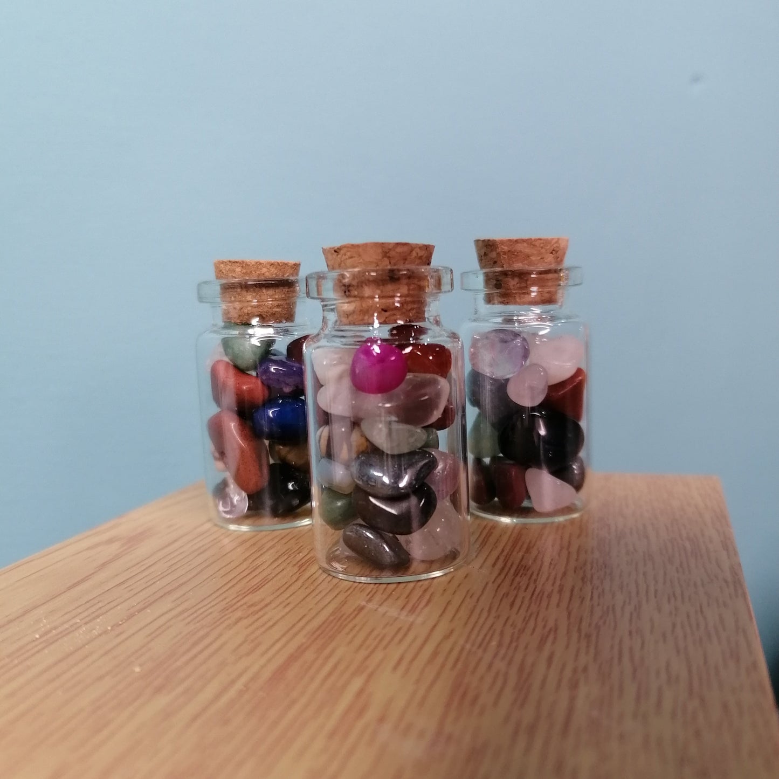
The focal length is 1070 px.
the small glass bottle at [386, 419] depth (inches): 6
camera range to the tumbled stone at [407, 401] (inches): 6
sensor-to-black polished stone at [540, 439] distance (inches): 7
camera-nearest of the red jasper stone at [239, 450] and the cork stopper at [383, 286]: cork stopper
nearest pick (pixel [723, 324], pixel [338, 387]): pixel [338, 387]
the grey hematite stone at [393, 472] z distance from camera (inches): 6
